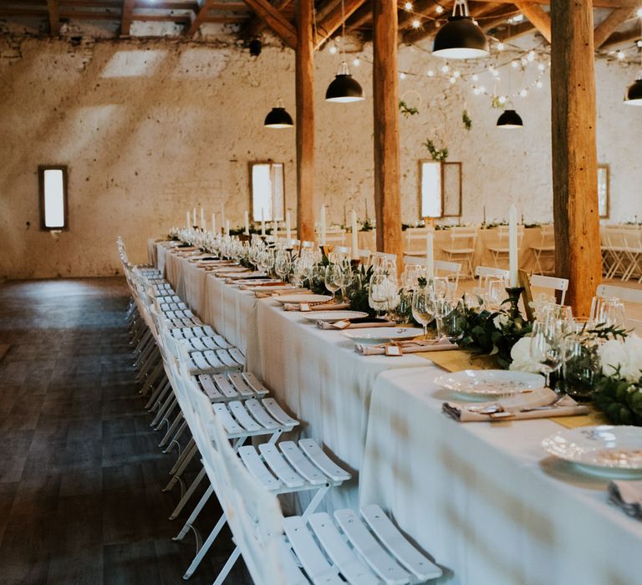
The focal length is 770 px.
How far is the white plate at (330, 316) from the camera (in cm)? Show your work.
Opposite edges: (301, 317), (368, 315)
Real span ≈ 30.2 cm
Span in pixels = √((368 - 301)² + (317 - 315)²) = 67 px
Distance = focal length · real span / span in pixels = 770 · 30.2 / 67 = 347.1 cm
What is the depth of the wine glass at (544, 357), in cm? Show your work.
Opposite edges: (549, 320), (547, 386)
Real span ≈ 17.2 cm
Span in pixels = √((549 - 547)² + (386 - 320)²) = 66 px
Distance = focal length · real span / span in pixels = 770 · 17.2 / 66 = 200.7 cm
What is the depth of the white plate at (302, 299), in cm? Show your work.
Opposite edges: (273, 298), (331, 298)
Real span ≈ 30.6 cm
Span in pixels = 331 - 273 = 58 px
Distance = focal length · real span / span in pixels = 770 · 30.6 / 58 = 406.2 cm
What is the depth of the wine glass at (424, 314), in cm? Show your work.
Opposite edges: (419, 288), (425, 335)
Real span ≈ 17.5 cm
Span in pixels = √((425 - 419)² + (335 - 288)²) = 47 px
Distance = focal length · real span / span in pixels = 770 · 17.5 / 47 = 286.7 cm
